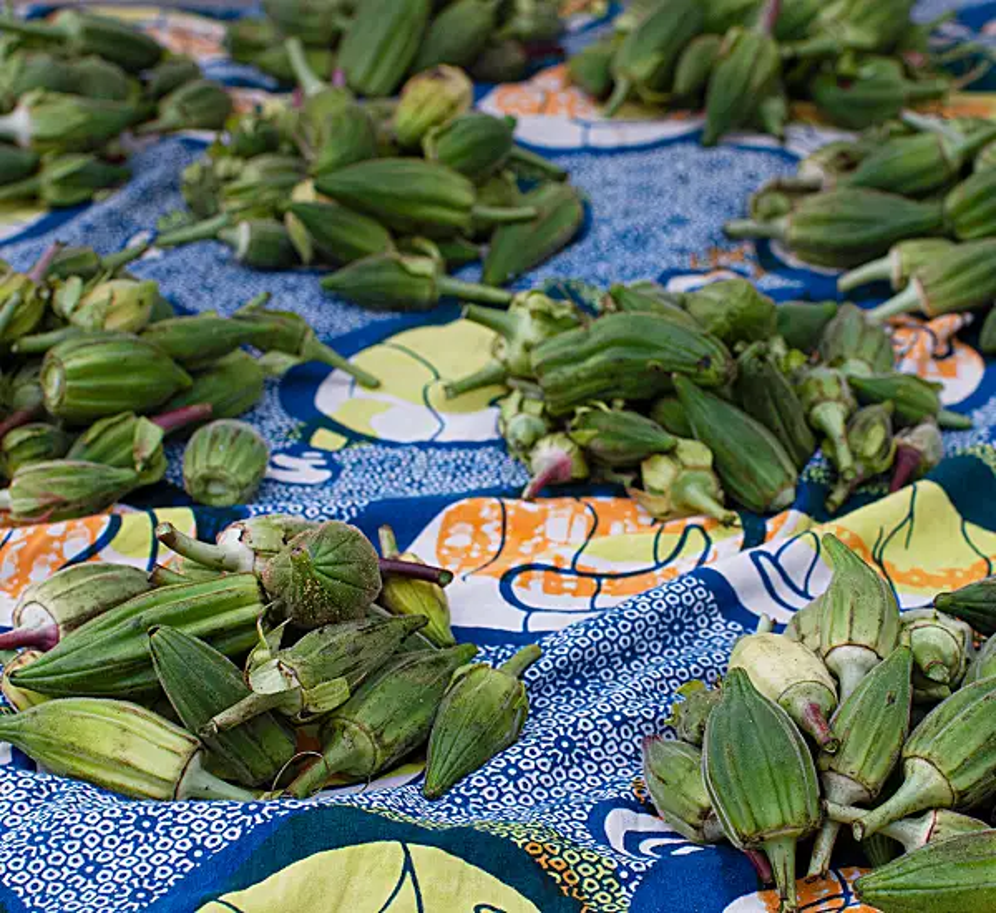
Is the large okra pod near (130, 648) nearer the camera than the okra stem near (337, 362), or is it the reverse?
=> the large okra pod
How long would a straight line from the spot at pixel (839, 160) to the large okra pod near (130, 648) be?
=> 54.5 cm
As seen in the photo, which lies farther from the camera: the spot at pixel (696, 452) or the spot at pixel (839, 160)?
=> the spot at pixel (839, 160)
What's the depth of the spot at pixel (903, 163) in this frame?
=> 97.9 cm
